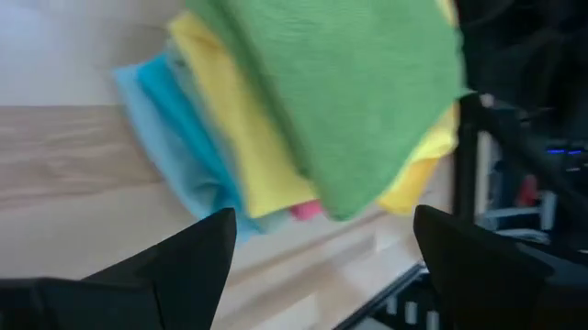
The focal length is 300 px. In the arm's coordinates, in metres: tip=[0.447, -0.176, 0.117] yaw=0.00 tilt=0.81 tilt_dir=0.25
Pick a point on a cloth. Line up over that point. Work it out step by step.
Cloth: at (197, 188)
Where the gripper would land: (263, 202)
Offset right in the image ≈ 0.001 m
Offset up in the image ≈ -0.004 m
Image right, in the arm's axes = (cos(yaw), sin(yaw)) = (cos(0.00), sin(0.00)) = (1.000, 0.000)
Image up, in the arm's axes = (-sin(yaw), cos(yaw)) = (0.000, 1.000)
Move = offset right × image right + offset up × image up = 0.001 × (1.000, 0.000) + (-0.004) × (0.000, 1.000) = (0.001, -0.004) m
Goal = tip + move = (0.447, -0.176) + (0.001, -0.004) = (0.448, -0.180) m
Length of the move = √(0.001² + (-0.004)²) = 0.004 m
Lined up before the move (within 0.02 m)? 0.004 < 0.02, so yes
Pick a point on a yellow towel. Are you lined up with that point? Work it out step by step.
Yellow towel: at (278, 189)
Where the gripper would land: (263, 202)
Offset right in the image ≈ 0.007 m
Offset up in the image ≈ 0.006 m
Image right, in the arm's axes = (cos(yaw), sin(yaw)) = (cos(0.00), sin(0.00)) = (1.000, 0.000)
Image up, in the arm's axes = (-sin(yaw), cos(yaw)) = (0.000, 1.000)
Move = offset right × image right + offset up × image up = 0.007 × (1.000, 0.000) + 0.006 × (0.000, 1.000) = (0.007, 0.006) m
Goal = tip + move = (0.447, -0.176) + (0.007, 0.006) = (0.454, -0.170) m
Length of the move = √(0.007² + 0.006²) = 0.009 m
Lined up (within 0.02 m)? 0.009 < 0.02, so yes
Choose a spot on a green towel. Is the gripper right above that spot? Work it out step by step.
Green towel: at (347, 62)
Where the gripper would land: (263, 202)
Offset right in the image ≈ 0.028 m
Offset up in the image ≈ 0.061 m
Image right, in the arm's axes = (cos(yaw), sin(yaw)) = (cos(0.00), sin(0.00)) = (1.000, 0.000)
Image up, in the arm's axes = (-sin(yaw), cos(yaw)) = (0.000, 1.000)
Move = offset right × image right + offset up × image up = 0.028 × (1.000, 0.000) + 0.061 × (0.000, 1.000) = (0.028, 0.061) m
Goal = tip + move = (0.447, -0.176) + (0.028, 0.061) = (0.475, -0.115) m
Length of the move = √(0.028² + 0.061²) = 0.067 m
Lined up (within 0.02 m)? 0.067 ≥ 0.02, so no
